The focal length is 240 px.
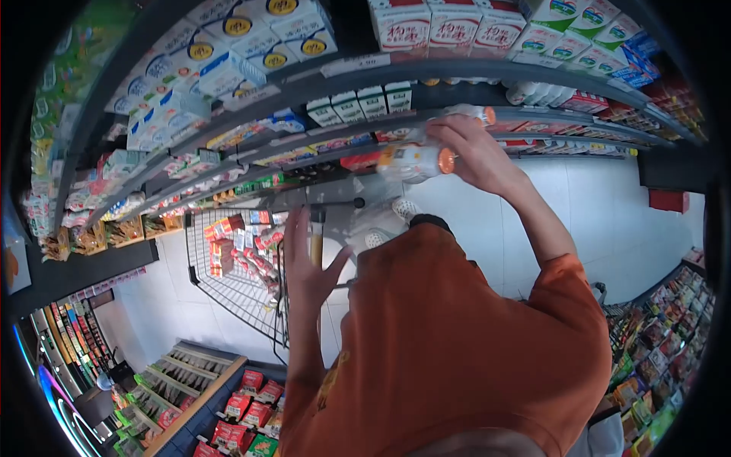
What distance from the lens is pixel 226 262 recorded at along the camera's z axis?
3.486 ft

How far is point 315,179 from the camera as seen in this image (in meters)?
1.296

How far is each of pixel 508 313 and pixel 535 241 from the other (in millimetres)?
153

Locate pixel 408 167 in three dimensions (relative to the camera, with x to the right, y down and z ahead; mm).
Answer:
(60, -86, 294)

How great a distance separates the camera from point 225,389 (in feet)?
4.394

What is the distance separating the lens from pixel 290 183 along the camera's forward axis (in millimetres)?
1227

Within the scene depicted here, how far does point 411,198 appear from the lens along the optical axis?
1.342m

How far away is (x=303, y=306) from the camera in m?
0.351

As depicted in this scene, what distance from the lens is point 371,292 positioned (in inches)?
15.57

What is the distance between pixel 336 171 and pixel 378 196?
0.283 m

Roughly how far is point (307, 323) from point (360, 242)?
3.624ft

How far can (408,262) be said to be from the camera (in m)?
0.431

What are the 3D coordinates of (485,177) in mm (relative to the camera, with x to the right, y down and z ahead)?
(162, -75, 276)

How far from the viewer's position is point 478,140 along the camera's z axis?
0.849ft

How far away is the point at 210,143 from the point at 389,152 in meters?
0.574

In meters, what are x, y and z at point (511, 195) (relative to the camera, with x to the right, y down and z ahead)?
(0.208, -0.054, 0.277)
